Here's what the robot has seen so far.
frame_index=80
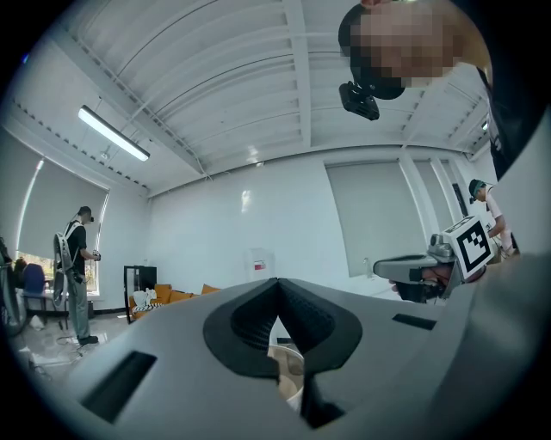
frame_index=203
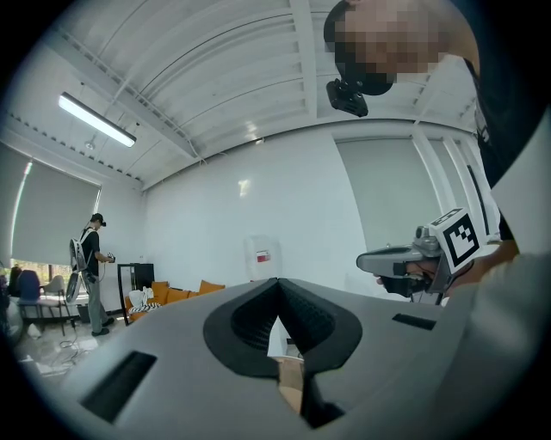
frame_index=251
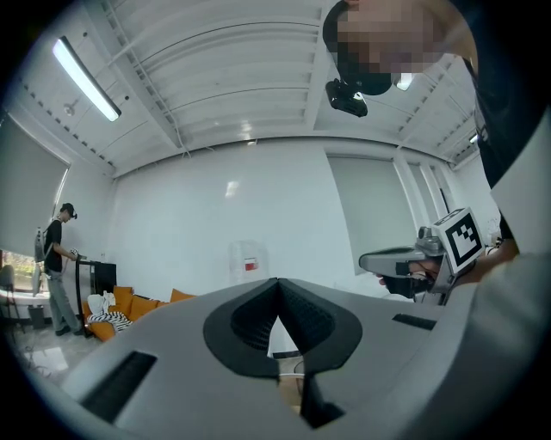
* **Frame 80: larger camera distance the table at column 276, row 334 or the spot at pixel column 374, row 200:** spot at pixel column 374, row 200
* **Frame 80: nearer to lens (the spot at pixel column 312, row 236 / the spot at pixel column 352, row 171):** spot at pixel column 312, row 236
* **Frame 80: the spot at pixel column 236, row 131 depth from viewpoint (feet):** 5.4
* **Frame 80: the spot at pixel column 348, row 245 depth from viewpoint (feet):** 5.5
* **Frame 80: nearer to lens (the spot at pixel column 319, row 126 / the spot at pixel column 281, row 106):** spot at pixel column 281, row 106
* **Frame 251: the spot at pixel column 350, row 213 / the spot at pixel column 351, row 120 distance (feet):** 4.8
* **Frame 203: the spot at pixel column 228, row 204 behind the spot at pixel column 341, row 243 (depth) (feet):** 1.4
